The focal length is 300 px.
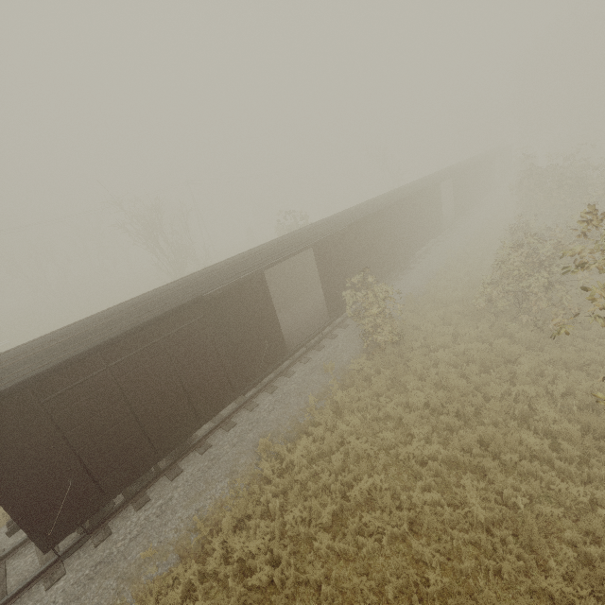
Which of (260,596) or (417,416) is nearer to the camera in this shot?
(260,596)

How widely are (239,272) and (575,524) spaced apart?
399 inches

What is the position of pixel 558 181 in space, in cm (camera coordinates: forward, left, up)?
(1834, -1551, 731)

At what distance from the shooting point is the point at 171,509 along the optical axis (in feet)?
27.0

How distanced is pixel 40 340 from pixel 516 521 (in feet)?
38.8

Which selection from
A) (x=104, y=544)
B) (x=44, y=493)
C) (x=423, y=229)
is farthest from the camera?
(x=423, y=229)

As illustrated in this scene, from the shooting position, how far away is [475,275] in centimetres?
1802

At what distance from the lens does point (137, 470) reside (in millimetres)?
7801

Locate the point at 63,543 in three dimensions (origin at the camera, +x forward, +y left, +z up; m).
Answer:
(7.93, 6.26, -6.31)

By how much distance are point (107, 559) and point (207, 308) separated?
21.5 ft

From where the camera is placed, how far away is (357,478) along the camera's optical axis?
7.92 m

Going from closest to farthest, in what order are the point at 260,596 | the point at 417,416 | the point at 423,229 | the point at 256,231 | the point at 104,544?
1. the point at 260,596
2. the point at 104,544
3. the point at 417,416
4. the point at 423,229
5. the point at 256,231

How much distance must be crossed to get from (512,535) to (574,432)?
286cm

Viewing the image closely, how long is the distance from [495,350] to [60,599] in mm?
14010

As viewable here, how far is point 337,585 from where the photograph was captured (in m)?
6.26

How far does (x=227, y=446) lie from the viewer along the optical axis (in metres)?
9.76

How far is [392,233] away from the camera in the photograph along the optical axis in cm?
1712

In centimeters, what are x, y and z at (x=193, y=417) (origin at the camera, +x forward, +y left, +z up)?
(885, 319, -336)

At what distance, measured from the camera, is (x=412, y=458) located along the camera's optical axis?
321 inches

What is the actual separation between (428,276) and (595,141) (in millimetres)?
34830

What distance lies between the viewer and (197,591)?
6746 millimetres

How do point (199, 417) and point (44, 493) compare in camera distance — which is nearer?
point (44, 493)
